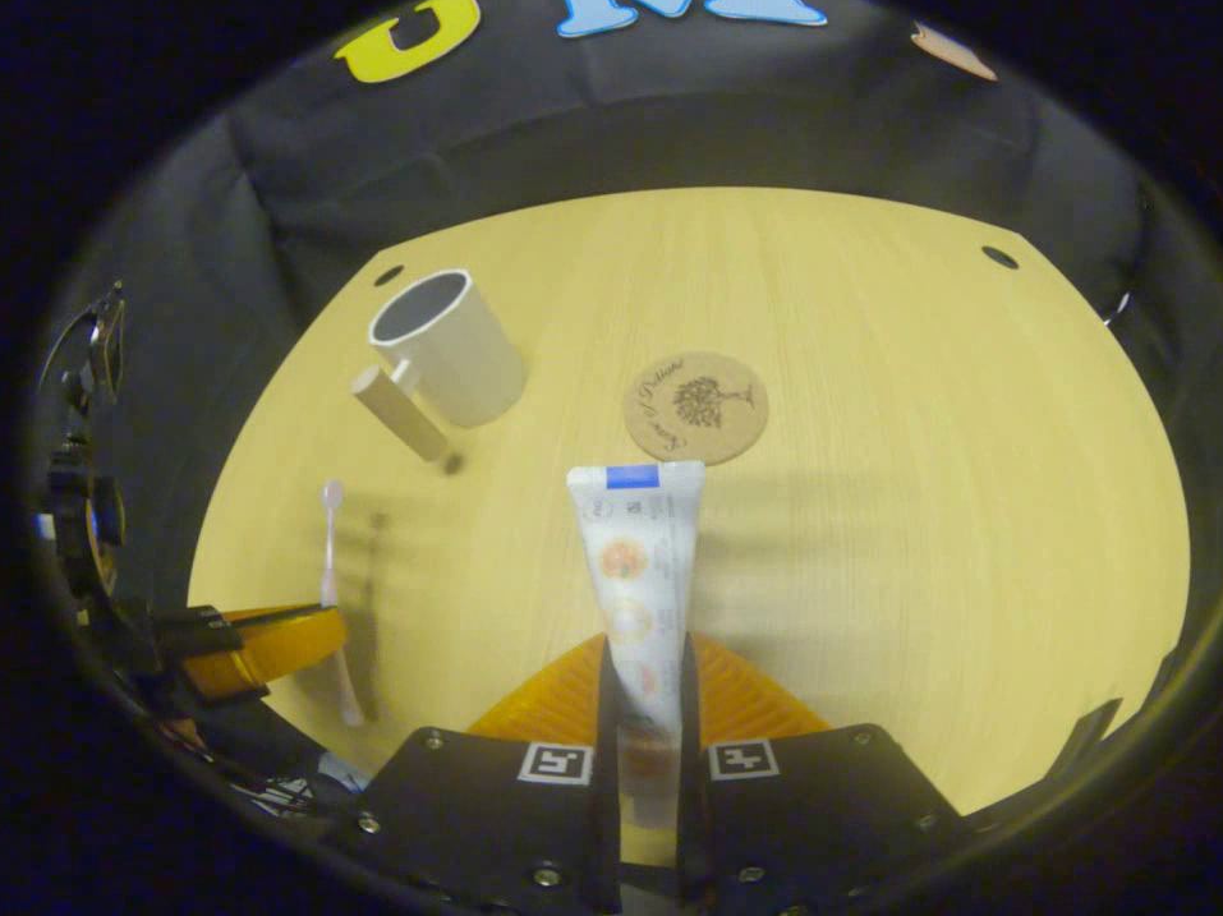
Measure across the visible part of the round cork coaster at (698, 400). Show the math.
Physical size: about 9.7 cm
Edge pixels: (624, 408), (767, 408)
Apparent size = 767 - 624 = 143 px
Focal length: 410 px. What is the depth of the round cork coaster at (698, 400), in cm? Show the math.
Depth = focal length * physical size / apparent size = 410 * 9.7 / 143 = 27.8 cm
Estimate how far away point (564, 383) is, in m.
0.301
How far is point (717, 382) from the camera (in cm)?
28.0
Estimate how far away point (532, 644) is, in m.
0.208
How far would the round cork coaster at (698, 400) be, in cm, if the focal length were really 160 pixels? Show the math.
Depth = focal length * physical size / apparent size = 160 * 9.7 / 143 = 10.9 cm
